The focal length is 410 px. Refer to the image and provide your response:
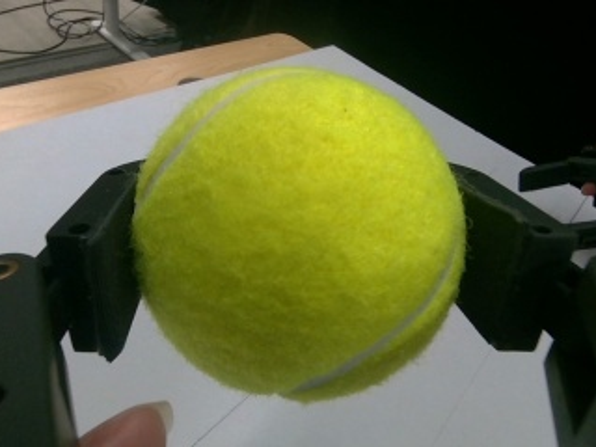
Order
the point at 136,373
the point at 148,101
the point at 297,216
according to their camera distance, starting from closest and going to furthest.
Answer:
the point at 297,216
the point at 136,373
the point at 148,101

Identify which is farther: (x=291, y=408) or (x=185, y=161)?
(x=291, y=408)

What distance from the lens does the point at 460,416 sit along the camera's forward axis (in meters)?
0.26

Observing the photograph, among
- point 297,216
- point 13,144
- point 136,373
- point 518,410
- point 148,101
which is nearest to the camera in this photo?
point 297,216

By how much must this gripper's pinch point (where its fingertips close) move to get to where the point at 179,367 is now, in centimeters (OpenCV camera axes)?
(-6.4, 8.9, 12.3)

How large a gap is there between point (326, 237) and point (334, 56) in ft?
1.96

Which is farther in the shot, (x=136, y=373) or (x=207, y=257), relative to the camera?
(x=136, y=373)

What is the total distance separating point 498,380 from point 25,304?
30.8 centimetres

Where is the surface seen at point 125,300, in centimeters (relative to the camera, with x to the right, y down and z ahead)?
(-3.8, 1.7, 8.6)

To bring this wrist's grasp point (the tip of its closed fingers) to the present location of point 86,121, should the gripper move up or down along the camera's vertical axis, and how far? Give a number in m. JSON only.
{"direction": "up", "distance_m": 0.091}

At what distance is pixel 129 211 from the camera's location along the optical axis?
0.09m

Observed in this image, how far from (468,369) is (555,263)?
0.24 meters

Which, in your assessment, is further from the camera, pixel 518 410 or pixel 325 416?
pixel 518 410

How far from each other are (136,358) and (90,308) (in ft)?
0.56

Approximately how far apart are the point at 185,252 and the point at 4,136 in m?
0.34

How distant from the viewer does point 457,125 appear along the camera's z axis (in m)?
0.55

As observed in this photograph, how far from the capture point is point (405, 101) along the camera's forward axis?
22.32 inches

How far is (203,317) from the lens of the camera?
0.08 metres

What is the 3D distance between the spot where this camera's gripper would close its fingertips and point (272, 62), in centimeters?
49.7

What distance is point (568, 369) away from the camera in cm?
7.6

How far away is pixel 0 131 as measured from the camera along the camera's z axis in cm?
35.4

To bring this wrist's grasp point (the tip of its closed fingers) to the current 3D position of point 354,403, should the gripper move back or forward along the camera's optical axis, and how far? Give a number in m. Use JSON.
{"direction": "forward", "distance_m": 0.140}

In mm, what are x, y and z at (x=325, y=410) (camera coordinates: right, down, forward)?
(15, 110, 239)

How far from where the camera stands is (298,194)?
71 millimetres

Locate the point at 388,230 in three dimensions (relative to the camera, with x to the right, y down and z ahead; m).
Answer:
(0.016, 0.001, 0.073)

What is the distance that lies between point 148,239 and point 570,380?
83 mm

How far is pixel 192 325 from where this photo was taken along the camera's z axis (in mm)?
80
